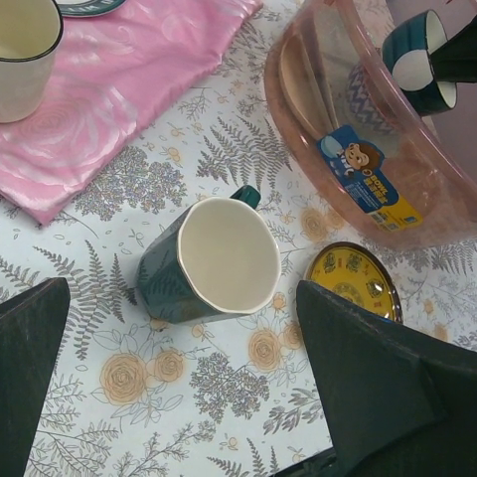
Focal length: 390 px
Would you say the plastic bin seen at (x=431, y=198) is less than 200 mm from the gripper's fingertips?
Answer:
No
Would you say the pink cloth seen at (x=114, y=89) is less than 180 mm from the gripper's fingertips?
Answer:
No
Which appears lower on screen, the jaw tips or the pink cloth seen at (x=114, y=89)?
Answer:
The jaw tips
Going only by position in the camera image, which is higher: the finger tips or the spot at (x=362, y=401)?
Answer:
The finger tips
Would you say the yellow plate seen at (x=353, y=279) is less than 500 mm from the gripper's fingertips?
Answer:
Yes
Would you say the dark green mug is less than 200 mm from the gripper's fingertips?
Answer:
Yes
